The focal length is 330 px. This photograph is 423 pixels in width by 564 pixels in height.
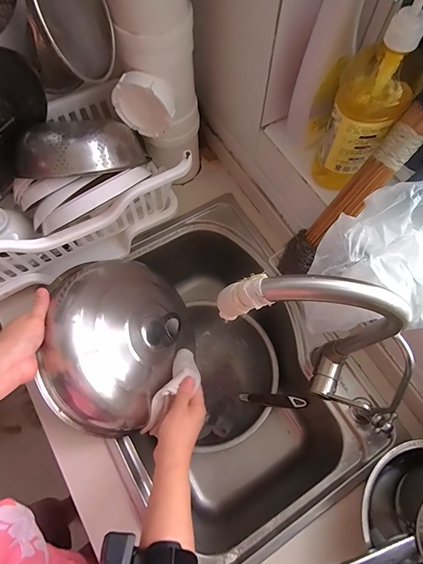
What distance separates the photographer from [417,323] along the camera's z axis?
0.40 metres

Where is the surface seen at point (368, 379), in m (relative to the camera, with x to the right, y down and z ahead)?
(0.282, 0.176, 0.574)

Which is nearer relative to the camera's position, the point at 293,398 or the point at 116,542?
the point at 116,542

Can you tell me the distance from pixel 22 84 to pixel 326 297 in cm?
50.6

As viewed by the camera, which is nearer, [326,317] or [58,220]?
[326,317]

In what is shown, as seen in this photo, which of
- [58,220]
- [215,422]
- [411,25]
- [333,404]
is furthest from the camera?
[215,422]

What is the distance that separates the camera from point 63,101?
1.979ft

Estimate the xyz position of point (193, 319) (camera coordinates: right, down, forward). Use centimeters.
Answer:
(-3.9, 8.7, 75.2)

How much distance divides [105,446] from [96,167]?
44.0 centimetres

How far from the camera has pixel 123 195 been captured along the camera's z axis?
51.8cm

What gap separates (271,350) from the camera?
2.424ft

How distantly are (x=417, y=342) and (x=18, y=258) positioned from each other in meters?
0.84

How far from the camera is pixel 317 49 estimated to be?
43.4 centimetres

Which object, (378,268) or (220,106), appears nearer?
(378,268)

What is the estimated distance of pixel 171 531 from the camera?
0.38m

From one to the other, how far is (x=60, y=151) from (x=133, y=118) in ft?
0.44

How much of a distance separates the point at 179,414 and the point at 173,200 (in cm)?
39.5

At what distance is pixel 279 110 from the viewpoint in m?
0.56

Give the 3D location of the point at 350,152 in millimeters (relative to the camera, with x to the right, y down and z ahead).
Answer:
(191, -176, 449)

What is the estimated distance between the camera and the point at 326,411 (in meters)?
0.60

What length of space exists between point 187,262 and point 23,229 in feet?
1.28

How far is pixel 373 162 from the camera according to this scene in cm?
41.9

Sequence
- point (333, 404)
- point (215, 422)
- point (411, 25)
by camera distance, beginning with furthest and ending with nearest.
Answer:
1. point (215, 422)
2. point (333, 404)
3. point (411, 25)
